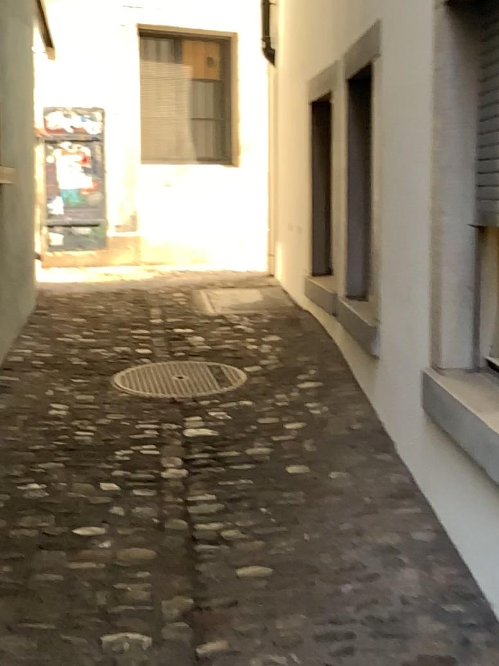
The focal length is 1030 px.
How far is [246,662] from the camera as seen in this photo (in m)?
2.56

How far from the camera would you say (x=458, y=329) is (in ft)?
10.9

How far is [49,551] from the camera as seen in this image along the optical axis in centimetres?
316

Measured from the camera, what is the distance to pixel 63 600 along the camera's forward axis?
2864mm

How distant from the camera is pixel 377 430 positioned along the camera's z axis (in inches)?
171

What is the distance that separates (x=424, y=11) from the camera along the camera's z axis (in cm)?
329

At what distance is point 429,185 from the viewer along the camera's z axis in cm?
338

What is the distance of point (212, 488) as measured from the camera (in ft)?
12.2

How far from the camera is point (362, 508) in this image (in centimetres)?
349

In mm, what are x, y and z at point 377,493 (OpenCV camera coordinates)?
(441, 555, 3616)
